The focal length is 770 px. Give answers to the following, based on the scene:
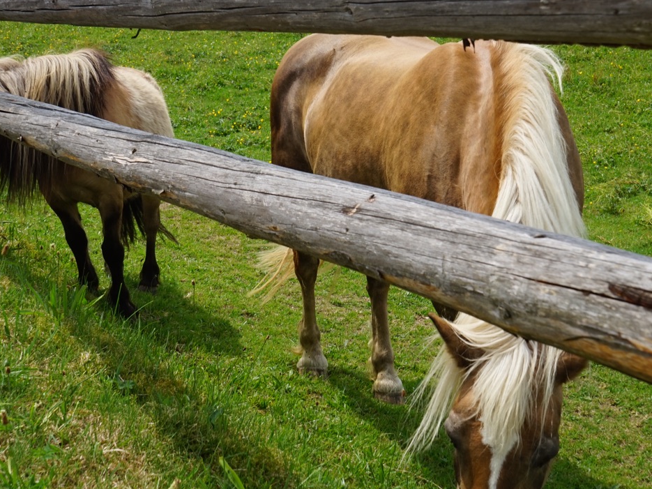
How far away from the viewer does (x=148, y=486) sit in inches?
96.6

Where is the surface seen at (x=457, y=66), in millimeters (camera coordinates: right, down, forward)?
(633, -864, 3735)

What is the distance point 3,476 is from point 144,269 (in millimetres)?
3522

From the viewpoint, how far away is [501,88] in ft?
10.8

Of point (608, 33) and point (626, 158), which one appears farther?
point (626, 158)

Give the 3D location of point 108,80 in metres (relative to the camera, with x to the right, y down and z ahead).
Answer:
(-1.43, -1.07, 4.95)

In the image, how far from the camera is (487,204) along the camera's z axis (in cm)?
295

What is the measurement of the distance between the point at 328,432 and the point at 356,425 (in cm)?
26

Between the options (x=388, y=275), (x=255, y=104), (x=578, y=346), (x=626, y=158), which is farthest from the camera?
(x=255, y=104)

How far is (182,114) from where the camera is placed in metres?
11.1

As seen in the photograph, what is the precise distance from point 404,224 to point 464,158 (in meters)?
1.61

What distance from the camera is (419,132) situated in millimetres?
3844

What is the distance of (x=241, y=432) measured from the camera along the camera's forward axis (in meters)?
3.07

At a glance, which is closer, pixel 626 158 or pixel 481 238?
pixel 481 238

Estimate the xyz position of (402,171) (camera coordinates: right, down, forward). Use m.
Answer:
(0.39, -0.38, 3.99)

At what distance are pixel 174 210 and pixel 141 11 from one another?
506 cm

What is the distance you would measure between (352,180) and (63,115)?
6.27 ft

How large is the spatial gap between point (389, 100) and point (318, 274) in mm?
1838

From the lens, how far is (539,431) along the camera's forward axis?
265 centimetres

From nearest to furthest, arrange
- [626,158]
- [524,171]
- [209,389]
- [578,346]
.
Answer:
[578,346] < [524,171] < [209,389] < [626,158]

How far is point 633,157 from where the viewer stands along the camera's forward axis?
30.3ft

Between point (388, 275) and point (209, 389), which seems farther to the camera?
point (209, 389)

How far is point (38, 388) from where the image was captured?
2884 mm
